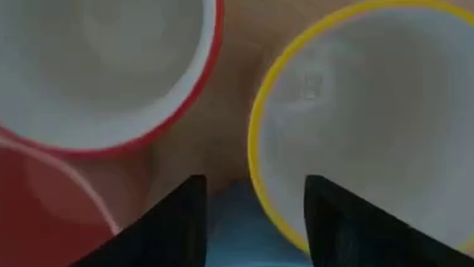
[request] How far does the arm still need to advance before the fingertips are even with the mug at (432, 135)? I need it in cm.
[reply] ~4.4 cm.
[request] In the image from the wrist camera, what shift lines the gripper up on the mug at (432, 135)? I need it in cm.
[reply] Right by 6.6 cm, up by 0.1 cm.
